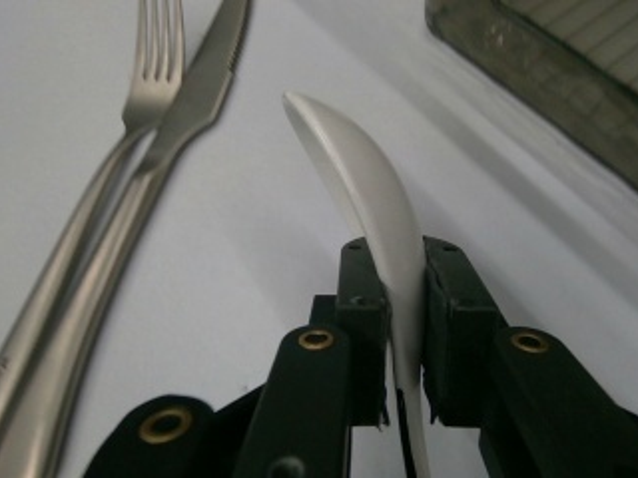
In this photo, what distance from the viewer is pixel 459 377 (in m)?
0.072

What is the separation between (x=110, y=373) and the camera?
0.472 feet

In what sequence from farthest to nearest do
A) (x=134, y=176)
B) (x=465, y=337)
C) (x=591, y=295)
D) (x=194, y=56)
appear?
(x=194, y=56) → (x=134, y=176) → (x=591, y=295) → (x=465, y=337)

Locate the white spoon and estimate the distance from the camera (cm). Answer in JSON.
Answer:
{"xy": [371, 196], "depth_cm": 9.0}

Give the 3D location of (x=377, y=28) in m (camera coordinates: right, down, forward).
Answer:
(0.025, -0.090, 0.183)

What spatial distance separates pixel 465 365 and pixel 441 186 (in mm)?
88

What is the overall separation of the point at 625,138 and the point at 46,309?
7.72 inches

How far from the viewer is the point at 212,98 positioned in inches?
7.15

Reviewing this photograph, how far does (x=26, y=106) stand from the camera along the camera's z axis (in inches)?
8.01

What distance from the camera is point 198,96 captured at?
183mm

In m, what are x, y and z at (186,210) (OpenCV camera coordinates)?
(-0.048, -0.011, 0.164)

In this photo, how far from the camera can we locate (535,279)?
0.128 metres

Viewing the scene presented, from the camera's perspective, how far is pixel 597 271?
0.125 m

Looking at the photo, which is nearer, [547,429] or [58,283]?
[547,429]

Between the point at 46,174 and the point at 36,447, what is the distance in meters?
0.104

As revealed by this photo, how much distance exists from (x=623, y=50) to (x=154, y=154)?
18.7 centimetres

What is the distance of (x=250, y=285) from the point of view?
0.146 metres

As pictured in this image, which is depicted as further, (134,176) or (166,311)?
(134,176)
